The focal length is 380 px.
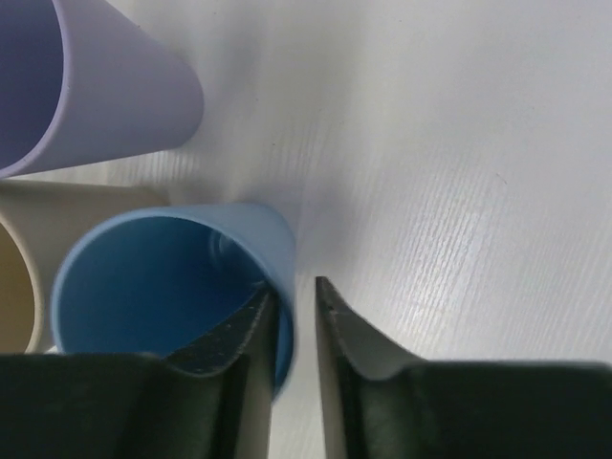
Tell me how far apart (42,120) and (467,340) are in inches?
10.74

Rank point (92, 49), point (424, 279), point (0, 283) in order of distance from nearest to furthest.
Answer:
1. point (92, 49)
2. point (0, 283)
3. point (424, 279)

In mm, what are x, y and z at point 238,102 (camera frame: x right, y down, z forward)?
(-43, -82, 237)

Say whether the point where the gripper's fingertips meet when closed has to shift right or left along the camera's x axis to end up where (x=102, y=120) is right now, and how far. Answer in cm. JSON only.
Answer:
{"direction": "left", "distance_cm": 7.5}

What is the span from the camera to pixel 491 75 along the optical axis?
210 mm

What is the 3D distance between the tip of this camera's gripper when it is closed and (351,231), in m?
0.099

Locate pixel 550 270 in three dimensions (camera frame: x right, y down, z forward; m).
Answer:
(0.148, 0.023, 0.224)

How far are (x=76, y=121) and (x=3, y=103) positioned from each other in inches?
2.81

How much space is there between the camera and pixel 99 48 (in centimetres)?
13.2

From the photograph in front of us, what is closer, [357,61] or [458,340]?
[357,61]

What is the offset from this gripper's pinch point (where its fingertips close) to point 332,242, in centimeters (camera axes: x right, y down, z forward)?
(2.1, -1.4, 9.5)

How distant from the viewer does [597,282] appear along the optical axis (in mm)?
221

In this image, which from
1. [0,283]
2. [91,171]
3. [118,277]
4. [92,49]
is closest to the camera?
[92,49]

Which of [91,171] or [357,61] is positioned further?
[91,171]

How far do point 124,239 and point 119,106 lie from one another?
0.176ft

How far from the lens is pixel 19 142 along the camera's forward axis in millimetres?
163

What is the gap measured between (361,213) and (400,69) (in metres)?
0.088

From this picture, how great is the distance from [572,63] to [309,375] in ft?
0.816

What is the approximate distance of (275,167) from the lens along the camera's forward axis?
24.1cm

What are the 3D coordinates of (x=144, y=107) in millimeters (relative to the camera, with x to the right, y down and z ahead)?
(-73, -57, 170)

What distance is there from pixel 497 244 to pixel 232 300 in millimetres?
167

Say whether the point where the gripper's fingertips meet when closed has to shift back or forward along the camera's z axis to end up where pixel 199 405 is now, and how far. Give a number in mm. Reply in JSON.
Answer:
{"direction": "back", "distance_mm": 106}

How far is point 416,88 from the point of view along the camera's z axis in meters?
0.218

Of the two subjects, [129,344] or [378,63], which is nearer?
[129,344]

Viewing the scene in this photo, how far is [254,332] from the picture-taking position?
0.294 ft

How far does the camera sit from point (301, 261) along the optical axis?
0.250 meters

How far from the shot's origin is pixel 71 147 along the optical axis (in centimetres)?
13.8
